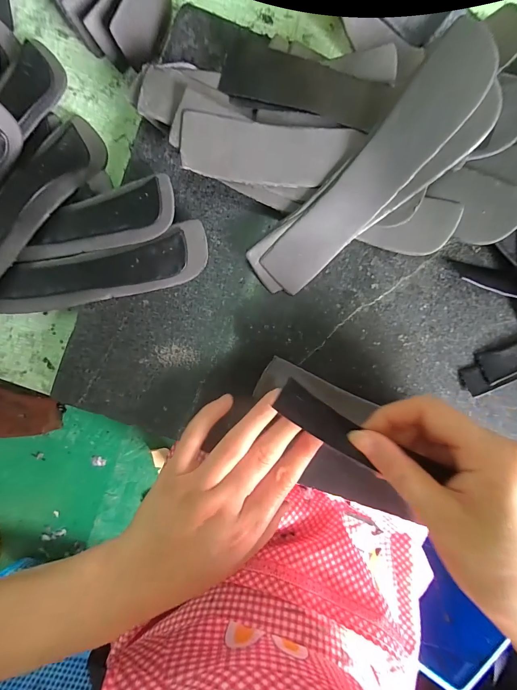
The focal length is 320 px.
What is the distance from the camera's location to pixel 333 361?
0.240 m

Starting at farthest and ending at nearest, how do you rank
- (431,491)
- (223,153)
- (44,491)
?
(44,491), (223,153), (431,491)

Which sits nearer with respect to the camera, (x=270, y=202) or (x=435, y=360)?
(x=270, y=202)

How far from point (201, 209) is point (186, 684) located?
311 millimetres

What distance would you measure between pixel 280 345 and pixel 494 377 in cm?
16.3

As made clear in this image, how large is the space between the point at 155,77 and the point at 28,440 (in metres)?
1.122

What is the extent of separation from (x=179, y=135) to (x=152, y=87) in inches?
1.44

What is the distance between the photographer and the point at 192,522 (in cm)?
20.0

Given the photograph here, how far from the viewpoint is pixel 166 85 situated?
0.205 metres

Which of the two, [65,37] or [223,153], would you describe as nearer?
[223,153]

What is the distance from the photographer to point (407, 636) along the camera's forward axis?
38.2cm

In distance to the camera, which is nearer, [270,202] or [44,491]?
[270,202]

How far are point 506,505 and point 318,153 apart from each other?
22.5cm

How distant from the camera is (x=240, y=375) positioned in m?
0.237

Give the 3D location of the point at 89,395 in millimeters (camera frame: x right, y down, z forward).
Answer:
(-127, 38, 236)

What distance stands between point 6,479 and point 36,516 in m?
0.150

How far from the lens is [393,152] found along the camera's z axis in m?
0.200

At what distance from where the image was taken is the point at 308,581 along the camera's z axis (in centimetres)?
31.9

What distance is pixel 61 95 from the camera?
0.242 m

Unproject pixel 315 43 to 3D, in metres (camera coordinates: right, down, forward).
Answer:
(0.045, -0.238, 0.250)

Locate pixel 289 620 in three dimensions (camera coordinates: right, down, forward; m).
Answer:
(0.028, 0.251, 0.288)

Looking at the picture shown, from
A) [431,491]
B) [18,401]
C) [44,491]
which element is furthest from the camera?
[44,491]

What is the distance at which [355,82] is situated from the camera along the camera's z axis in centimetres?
21.8
